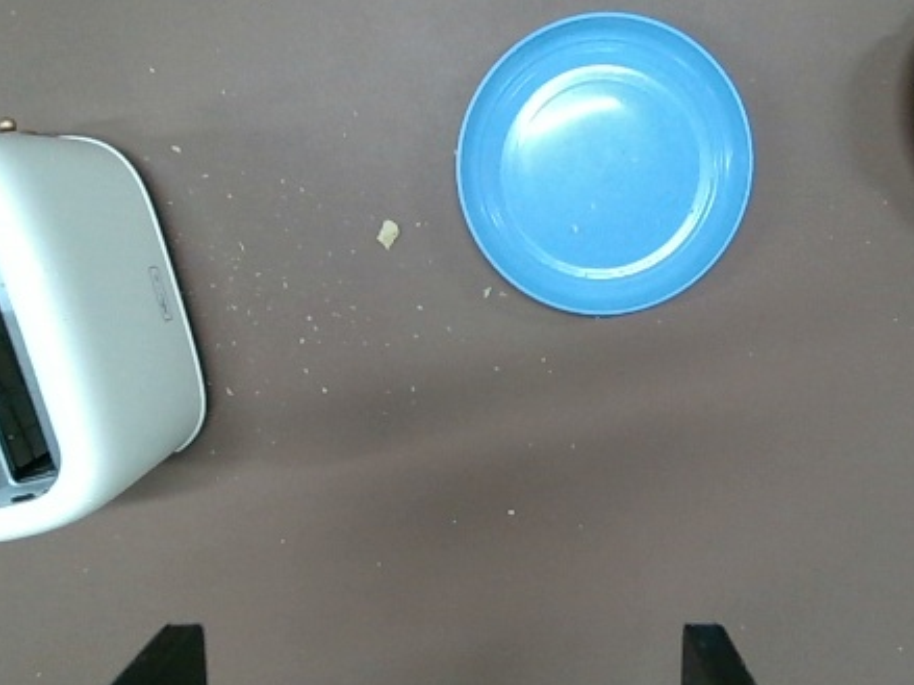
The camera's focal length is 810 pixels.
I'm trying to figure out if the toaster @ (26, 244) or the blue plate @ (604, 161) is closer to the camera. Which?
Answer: The toaster.
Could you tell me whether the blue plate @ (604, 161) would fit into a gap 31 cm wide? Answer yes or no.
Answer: Yes.
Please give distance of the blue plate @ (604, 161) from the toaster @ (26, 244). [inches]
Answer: 14.0 in.
